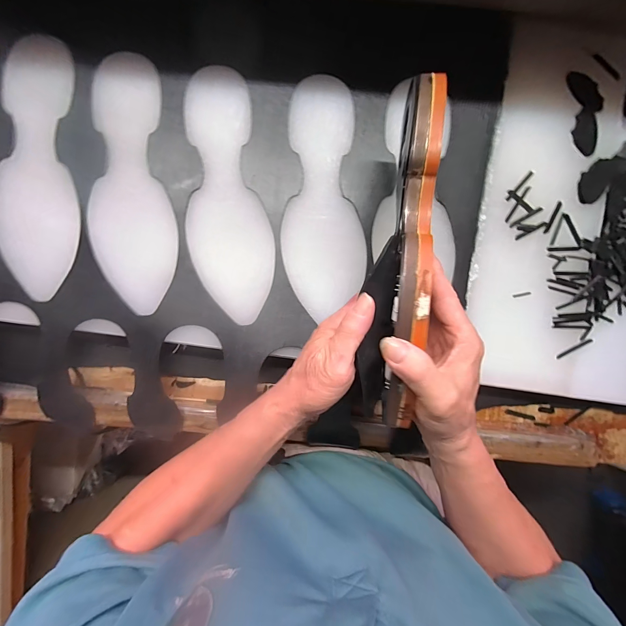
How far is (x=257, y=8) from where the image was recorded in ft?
1.081

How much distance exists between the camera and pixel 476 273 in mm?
376

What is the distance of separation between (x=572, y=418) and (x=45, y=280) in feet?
2.245

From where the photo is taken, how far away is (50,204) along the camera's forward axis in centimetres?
35.6

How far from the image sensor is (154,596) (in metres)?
0.219

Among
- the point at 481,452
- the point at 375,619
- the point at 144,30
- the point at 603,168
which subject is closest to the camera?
the point at 375,619

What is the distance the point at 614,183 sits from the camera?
0.385 metres

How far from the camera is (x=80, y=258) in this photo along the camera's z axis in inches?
14.13

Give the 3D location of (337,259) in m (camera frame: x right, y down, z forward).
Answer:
(0.028, -0.063, 0.370)

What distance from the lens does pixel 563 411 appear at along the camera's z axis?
432 mm

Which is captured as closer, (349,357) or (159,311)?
(349,357)

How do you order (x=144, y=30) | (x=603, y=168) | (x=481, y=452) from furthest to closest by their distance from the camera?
(x=603, y=168)
(x=144, y=30)
(x=481, y=452)

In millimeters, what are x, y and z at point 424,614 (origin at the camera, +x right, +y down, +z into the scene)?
(65, 177, 185)

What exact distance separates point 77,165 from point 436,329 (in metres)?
0.426

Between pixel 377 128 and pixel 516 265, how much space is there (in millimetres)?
232

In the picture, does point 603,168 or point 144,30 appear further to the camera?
point 603,168

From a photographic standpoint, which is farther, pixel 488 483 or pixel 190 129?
pixel 190 129

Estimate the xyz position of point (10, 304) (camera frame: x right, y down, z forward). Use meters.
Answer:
(-0.344, -0.010, 0.359)

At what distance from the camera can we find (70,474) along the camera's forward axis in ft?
3.432

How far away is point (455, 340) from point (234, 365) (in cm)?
23.9

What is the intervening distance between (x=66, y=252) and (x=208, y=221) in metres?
0.162

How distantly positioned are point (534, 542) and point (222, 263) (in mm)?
414

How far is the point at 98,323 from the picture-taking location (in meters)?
0.361
